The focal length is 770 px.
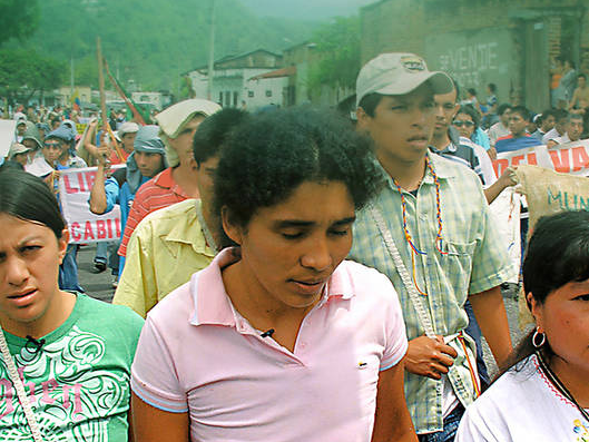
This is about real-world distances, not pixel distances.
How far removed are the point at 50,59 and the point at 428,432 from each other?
63.0m

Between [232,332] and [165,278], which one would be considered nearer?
[232,332]

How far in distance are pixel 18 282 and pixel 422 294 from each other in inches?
50.2

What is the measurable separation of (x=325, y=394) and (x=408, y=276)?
0.91 m

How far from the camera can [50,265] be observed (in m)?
2.32

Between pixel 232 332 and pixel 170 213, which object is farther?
pixel 170 213

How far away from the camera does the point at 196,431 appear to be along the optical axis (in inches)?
69.6

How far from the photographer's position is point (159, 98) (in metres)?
35.5

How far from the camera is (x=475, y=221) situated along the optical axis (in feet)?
8.92

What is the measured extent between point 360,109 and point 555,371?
1.26 meters

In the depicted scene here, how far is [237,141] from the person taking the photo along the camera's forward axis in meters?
1.76

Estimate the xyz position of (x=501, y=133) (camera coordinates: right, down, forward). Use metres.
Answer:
(3.92, -1.67, 14.54)

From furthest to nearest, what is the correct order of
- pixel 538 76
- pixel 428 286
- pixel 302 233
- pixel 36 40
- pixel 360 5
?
pixel 36 40
pixel 360 5
pixel 538 76
pixel 428 286
pixel 302 233

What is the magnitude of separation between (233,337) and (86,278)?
902 cm

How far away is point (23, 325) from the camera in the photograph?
88.3 inches

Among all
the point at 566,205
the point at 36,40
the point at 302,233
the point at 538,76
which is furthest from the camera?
the point at 36,40

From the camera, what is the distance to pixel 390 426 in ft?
6.55

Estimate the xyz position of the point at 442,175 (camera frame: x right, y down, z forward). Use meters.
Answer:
(0.53, -0.16, 2.74)

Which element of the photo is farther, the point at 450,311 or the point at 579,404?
the point at 450,311

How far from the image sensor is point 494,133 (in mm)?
14780

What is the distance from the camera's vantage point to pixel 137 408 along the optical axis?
176cm

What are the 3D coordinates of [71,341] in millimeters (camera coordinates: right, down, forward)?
(-648, 350, 2259)

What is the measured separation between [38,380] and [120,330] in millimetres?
277
